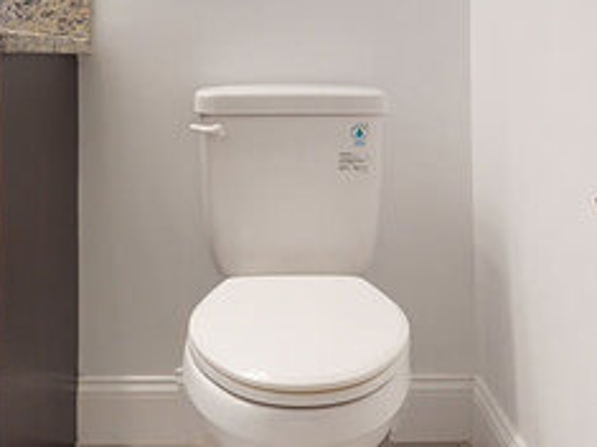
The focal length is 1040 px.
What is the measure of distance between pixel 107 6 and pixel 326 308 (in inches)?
41.7

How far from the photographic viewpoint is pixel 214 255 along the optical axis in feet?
6.88

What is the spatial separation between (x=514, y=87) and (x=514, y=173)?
16 centimetres

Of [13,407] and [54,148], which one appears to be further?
[54,148]

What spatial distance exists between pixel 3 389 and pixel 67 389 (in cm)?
60

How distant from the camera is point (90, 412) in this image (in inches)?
94.4

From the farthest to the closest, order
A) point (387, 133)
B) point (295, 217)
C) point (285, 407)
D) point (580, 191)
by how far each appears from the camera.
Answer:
point (387, 133) > point (295, 217) > point (580, 191) > point (285, 407)

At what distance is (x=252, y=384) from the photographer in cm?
135

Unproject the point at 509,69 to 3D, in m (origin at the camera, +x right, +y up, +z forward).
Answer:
(0.41, 0.30, 2.07)

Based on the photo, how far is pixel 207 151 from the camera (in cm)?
205

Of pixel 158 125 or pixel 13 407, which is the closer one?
pixel 13 407

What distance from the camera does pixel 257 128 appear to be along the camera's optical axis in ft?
6.66

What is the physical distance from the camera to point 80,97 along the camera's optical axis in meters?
2.38

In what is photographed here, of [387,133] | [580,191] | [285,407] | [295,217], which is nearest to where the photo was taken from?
[285,407]

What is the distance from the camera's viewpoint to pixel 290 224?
80.6 inches

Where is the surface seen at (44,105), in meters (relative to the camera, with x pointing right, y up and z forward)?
(-0.49, 0.23, 1.99)

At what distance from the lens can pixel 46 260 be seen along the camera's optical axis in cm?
203

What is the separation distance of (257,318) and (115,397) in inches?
36.6

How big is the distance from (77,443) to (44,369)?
0.44 meters

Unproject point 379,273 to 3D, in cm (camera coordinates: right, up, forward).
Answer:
(19, -12, 244)

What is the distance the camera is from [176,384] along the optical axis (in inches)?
95.1

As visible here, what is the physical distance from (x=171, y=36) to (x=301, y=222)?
2.01 ft

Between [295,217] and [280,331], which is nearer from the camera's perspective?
[280,331]
